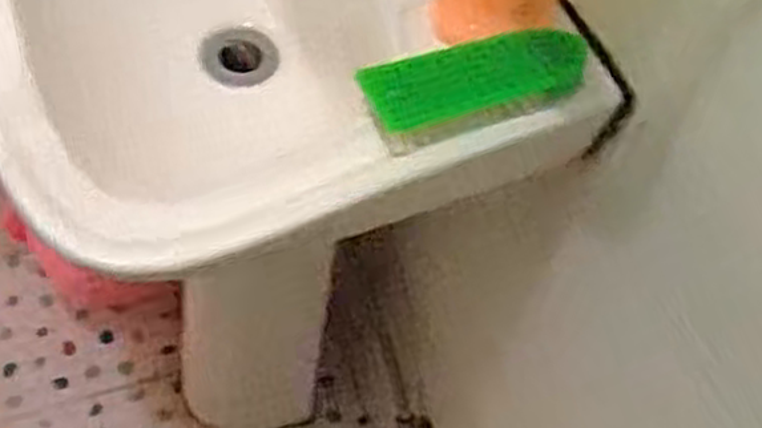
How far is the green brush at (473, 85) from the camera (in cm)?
57.7
